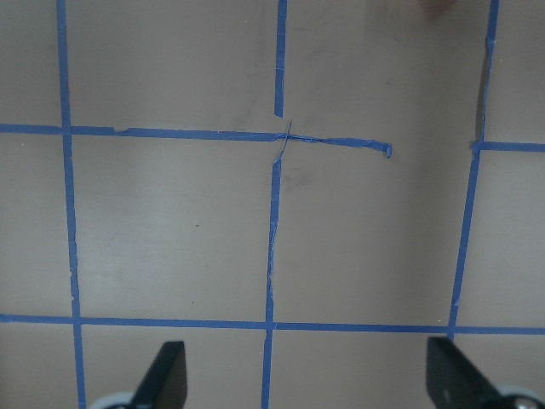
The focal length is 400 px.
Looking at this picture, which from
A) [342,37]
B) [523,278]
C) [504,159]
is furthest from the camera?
[523,278]

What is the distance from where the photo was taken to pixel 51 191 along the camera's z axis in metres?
0.470

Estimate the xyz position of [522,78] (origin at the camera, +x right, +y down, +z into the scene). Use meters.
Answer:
(0.287, -0.147, 0.454)

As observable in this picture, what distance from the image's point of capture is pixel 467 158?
47.1cm

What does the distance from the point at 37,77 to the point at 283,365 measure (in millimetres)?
459

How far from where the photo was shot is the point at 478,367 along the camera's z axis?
528 millimetres

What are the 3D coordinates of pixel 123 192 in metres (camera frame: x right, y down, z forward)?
(-0.180, -0.015, 0.472)

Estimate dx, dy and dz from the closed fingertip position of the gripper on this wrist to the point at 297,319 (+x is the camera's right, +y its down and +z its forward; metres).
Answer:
(0.019, 0.089, 0.349)

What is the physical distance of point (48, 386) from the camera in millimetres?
522

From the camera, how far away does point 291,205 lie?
47.9 cm

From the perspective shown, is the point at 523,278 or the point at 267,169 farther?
the point at 523,278

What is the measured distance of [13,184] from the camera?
0.468 meters

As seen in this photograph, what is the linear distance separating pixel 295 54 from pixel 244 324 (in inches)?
13.14

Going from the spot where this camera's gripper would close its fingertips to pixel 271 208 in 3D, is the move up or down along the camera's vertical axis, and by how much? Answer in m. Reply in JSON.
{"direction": "up", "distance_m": 0.055}

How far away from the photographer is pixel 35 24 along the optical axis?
43.3 centimetres

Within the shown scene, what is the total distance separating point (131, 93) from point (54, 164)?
0.125 m

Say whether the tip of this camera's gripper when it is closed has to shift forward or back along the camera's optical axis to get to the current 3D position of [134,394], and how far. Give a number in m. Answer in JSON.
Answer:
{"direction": "back", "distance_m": 0.048}

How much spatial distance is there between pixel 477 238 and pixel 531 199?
0.079 metres

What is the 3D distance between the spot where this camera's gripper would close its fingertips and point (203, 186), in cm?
33.6

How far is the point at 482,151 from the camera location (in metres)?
0.470

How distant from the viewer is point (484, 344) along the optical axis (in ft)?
1.708

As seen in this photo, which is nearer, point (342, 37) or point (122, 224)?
point (342, 37)

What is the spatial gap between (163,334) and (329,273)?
228 mm

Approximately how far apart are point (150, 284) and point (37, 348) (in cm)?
17.6

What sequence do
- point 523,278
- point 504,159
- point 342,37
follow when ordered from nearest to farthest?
1. point 342,37
2. point 504,159
3. point 523,278

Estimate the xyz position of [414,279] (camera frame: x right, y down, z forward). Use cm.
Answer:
(17.8, 9.3, 50.1)

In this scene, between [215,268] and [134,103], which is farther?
[215,268]
